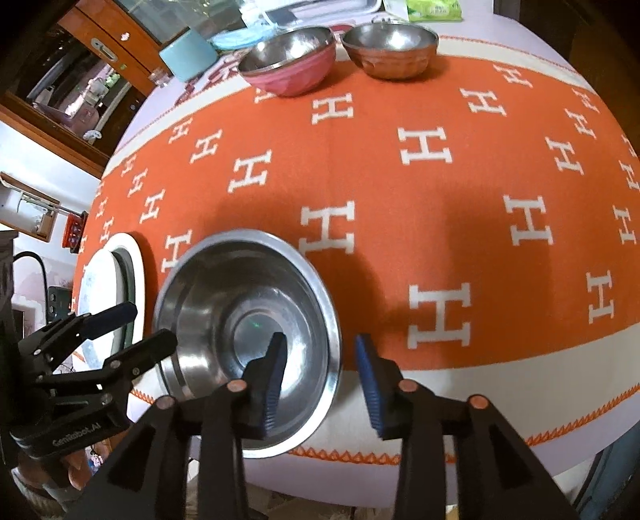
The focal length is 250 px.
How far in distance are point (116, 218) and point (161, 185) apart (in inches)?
5.46

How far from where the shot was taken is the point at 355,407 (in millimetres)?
149

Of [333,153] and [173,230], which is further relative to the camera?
[173,230]

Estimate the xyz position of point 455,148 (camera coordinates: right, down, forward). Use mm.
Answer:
(116, -111, 169)

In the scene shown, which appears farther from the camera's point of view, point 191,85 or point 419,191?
point 191,85

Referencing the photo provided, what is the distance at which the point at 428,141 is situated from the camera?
7.02 inches

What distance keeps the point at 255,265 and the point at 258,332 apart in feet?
0.177

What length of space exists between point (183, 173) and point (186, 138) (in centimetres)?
8.3

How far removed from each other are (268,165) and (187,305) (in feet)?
0.496

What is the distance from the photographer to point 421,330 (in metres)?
0.150

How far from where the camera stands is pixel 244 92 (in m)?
0.277

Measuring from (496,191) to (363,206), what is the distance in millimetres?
113

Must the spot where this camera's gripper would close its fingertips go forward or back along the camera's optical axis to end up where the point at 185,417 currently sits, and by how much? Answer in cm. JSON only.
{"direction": "back", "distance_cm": 6.2}

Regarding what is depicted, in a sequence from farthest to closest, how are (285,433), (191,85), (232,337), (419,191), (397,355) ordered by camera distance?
(191,85), (232,337), (419,191), (397,355), (285,433)

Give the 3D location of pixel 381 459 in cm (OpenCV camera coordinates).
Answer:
(4.3, 13.2, 13.6)

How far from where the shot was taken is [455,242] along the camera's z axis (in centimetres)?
15.5

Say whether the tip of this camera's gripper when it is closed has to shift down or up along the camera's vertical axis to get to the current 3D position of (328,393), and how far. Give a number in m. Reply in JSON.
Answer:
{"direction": "down", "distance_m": 0.027}

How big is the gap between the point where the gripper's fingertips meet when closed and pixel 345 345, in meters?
0.039

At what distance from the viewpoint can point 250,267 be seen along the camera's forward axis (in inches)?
7.08

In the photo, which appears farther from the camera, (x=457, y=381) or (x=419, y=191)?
(x=419, y=191)

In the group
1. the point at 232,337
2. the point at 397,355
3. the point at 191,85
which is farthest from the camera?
the point at 191,85

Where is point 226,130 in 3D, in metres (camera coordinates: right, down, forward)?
(-0.125, -0.190, 0.260)

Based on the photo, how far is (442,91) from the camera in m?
0.186

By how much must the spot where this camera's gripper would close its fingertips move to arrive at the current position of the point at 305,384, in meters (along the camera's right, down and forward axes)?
(-0.013, 0.039, 0.028)

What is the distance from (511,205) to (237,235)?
210 mm

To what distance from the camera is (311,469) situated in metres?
0.148

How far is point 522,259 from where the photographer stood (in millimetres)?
136
